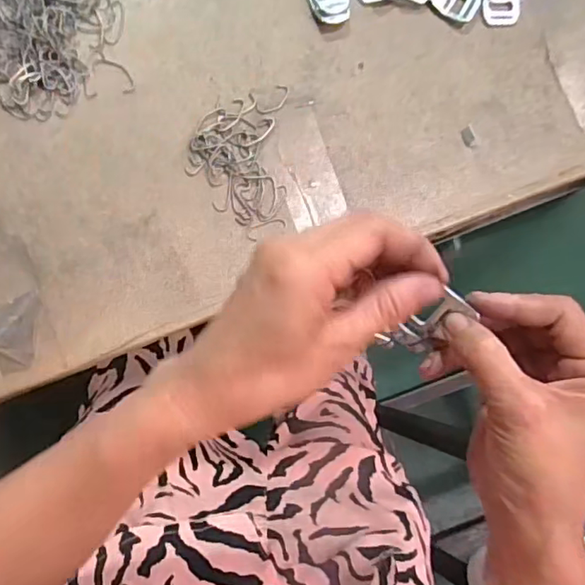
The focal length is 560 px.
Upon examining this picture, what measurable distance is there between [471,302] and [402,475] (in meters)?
0.416

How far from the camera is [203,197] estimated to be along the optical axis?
1.444ft

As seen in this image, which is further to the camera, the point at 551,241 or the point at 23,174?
the point at 551,241

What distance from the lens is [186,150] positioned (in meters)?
0.440

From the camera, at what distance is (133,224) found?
42.8cm

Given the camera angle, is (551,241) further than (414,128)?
Yes

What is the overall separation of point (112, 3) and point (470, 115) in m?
0.305

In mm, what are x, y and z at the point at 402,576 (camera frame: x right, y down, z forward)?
(87, 232, 476)

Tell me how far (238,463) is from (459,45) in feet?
1.391

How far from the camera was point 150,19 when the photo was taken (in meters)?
0.448

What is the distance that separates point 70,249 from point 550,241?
139.4 cm

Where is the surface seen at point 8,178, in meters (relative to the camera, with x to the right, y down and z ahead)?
(-0.223, -0.090, 0.414)

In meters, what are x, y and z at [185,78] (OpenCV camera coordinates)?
(-0.088, -0.172, 0.447)

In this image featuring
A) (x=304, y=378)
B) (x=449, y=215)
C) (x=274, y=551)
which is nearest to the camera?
(x=304, y=378)

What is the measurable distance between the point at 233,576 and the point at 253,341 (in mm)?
219

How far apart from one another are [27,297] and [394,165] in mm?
307

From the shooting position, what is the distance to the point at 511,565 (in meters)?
0.298

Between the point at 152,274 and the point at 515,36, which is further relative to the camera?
the point at 515,36

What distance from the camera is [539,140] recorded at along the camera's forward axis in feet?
1.606

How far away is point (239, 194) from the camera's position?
0.444 meters

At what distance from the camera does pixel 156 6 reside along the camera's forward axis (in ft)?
1.479

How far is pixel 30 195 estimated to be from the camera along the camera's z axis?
1.363 ft

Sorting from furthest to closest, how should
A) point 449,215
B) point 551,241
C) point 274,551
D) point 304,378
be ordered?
point 551,241 → point 449,215 → point 274,551 → point 304,378
